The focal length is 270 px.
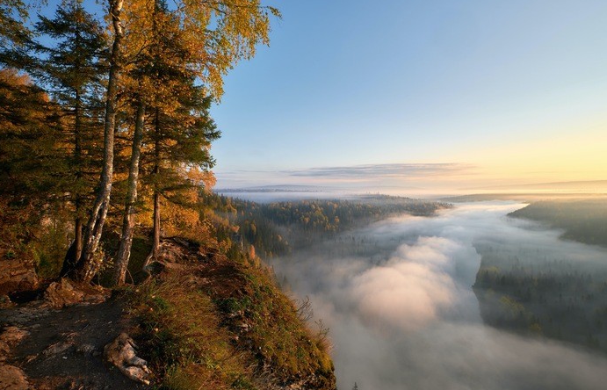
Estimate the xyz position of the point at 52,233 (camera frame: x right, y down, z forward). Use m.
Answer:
(-11.33, 1.72, 12.63)

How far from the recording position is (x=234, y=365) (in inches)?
221

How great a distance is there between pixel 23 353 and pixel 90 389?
4.98 ft

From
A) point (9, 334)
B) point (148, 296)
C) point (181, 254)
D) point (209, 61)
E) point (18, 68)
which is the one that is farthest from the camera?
point (181, 254)

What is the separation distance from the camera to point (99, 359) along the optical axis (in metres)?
4.47

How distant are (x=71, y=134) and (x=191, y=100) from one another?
5009 mm

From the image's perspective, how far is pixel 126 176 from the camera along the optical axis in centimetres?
1520

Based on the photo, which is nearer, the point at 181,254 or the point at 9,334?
the point at 9,334

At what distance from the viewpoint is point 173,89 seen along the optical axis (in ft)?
29.6

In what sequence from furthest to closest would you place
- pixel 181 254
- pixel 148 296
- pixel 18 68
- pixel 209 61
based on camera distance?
pixel 181 254 > pixel 18 68 > pixel 209 61 > pixel 148 296

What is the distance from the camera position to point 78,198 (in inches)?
436

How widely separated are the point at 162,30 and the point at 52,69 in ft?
14.1

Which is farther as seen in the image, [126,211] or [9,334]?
[126,211]

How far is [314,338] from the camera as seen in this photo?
10.2 metres

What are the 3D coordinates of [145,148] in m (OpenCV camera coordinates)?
(-7.40, -2.15, 12.95)

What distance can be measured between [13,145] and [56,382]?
1030cm

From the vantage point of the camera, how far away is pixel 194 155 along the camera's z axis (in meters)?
12.5

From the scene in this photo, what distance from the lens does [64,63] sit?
8.89 metres

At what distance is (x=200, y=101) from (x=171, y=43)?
4.79 m

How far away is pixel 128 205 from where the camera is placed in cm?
891

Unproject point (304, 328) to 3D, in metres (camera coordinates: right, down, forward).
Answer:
(0.01, 5.02, 10.31)

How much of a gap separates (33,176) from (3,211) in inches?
110
